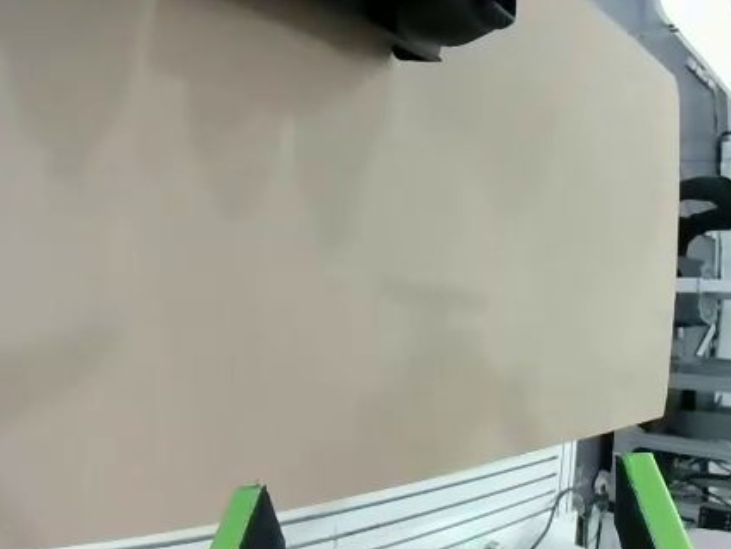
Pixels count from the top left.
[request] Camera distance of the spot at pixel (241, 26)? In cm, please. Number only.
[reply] 43.3
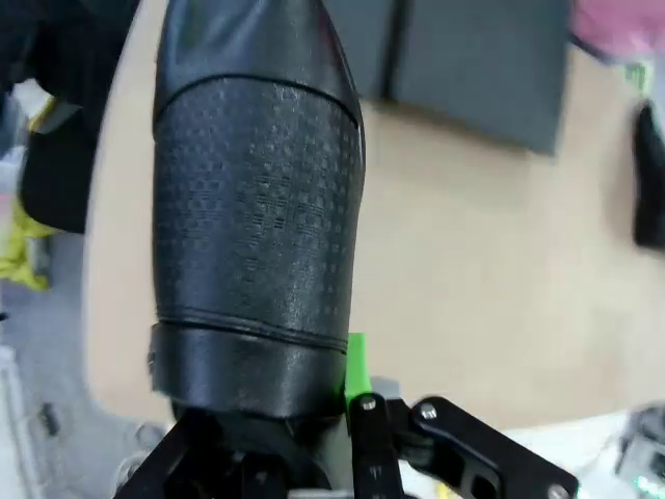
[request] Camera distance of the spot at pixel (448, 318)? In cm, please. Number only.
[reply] 43.6
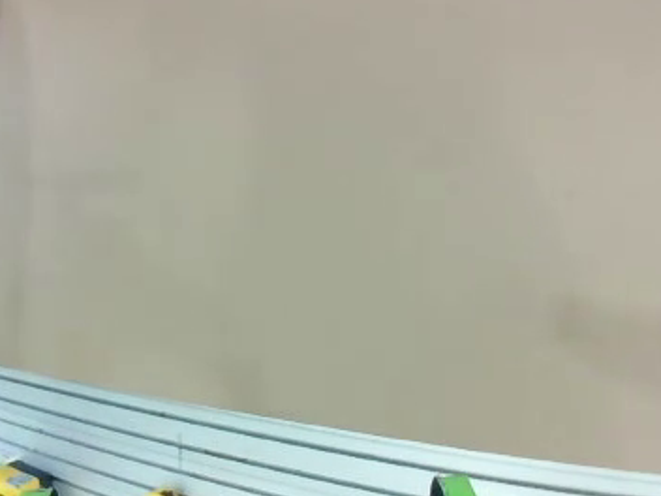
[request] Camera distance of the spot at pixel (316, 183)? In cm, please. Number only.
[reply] 42.7
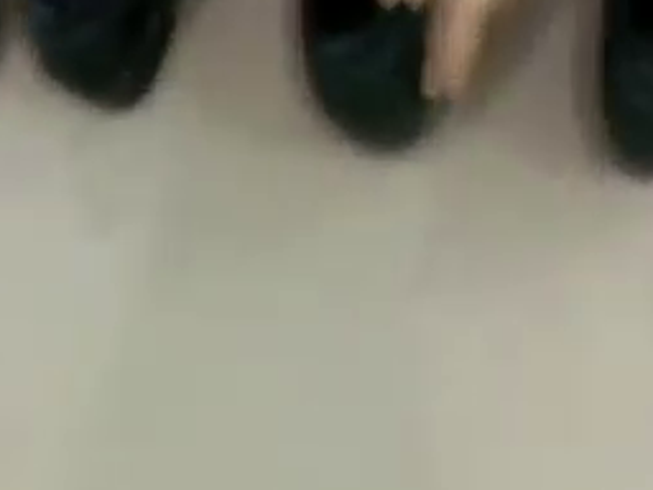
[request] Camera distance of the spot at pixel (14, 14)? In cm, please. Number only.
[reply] 61.7
